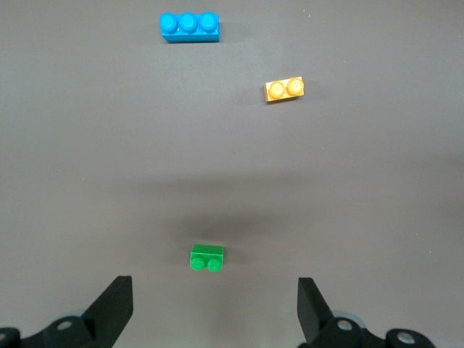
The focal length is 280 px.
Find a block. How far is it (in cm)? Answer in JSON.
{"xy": [187, 27], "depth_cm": 44.7}
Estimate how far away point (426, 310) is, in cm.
61.9
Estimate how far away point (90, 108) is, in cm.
50.9
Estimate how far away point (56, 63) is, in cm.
49.1
